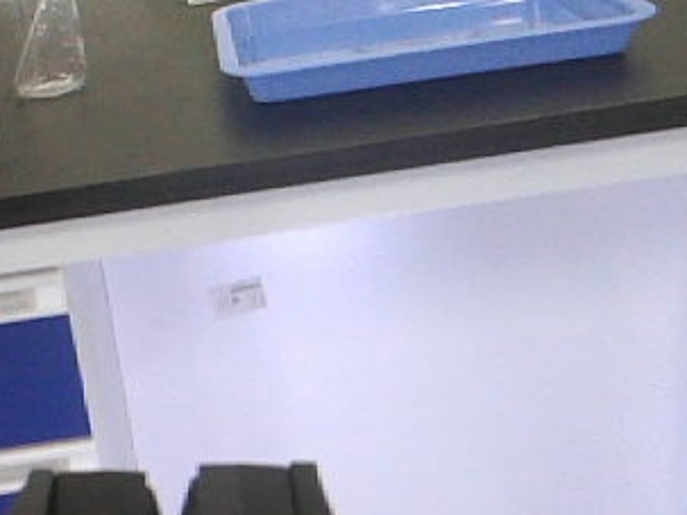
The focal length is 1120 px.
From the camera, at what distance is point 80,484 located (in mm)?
109

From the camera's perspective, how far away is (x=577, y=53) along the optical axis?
886 millimetres

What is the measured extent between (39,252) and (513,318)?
2.148ft

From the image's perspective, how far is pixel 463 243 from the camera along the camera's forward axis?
1235 millimetres

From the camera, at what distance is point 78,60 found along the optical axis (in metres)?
0.949

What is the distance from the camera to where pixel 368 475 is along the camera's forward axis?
1328 mm

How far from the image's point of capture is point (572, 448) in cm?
136.5

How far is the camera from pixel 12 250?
2.496 feet

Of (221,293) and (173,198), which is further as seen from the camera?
(221,293)

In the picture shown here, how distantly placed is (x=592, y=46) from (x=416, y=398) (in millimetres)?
534

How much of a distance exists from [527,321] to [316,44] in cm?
42.6

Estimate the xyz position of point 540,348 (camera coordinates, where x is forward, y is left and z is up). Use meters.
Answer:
(1.303, -0.216, -0.102)

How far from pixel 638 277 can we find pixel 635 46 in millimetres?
430

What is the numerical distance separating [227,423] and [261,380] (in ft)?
0.218

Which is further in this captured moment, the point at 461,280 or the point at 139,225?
the point at 461,280

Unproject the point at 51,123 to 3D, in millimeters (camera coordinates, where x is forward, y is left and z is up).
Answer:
(881, 235, 108)

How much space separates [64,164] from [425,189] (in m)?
0.257

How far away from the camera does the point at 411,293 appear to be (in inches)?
49.07

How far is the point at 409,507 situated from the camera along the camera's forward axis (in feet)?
4.449

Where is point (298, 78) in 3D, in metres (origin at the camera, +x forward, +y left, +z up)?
(0.852, 0.034, 0.135)

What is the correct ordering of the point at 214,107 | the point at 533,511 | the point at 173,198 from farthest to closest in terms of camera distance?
the point at 533,511, the point at 214,107, the point at 173,198

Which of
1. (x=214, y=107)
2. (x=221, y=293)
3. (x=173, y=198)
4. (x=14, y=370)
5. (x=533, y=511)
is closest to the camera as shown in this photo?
(x=173, y=198)
